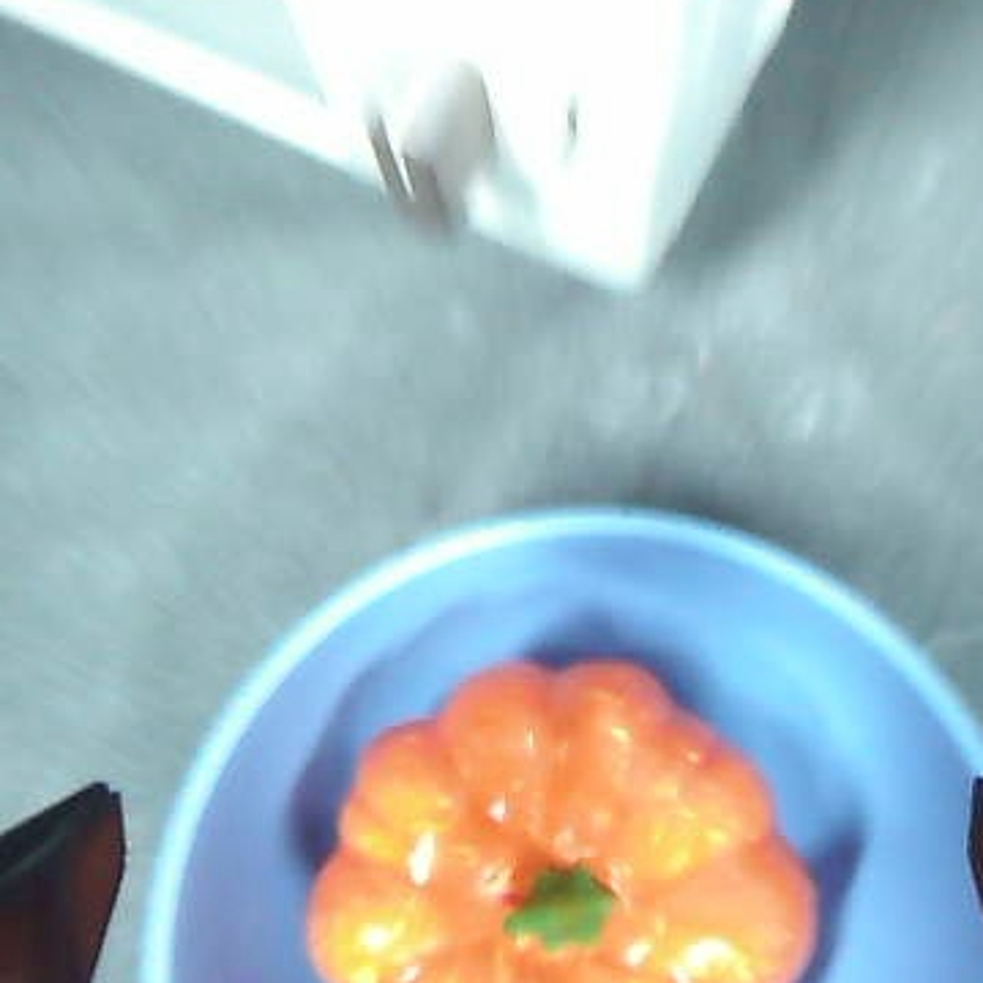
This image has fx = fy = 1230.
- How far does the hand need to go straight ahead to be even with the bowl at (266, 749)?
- 2.9 in ahead.
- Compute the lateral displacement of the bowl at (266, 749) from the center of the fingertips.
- Estimate: 1.9 in left.
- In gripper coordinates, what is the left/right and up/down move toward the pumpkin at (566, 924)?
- Go 0.1 in right and 1.9 in down.
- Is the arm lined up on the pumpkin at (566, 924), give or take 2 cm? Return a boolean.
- false
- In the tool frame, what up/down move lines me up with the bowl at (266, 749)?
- Shift 1.4 in down.
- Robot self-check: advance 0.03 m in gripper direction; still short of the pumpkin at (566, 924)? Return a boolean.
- true
